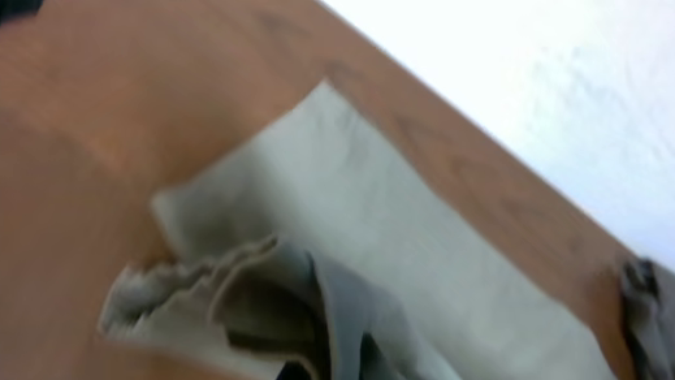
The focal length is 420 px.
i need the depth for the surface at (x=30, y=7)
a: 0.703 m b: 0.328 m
b

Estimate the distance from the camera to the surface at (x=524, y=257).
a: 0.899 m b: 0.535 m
b

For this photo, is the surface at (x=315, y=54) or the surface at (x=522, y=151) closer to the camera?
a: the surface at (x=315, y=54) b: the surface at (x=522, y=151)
a

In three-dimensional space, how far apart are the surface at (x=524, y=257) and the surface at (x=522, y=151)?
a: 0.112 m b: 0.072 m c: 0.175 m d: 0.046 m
c

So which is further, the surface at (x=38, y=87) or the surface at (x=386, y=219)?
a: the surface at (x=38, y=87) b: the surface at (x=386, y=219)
b

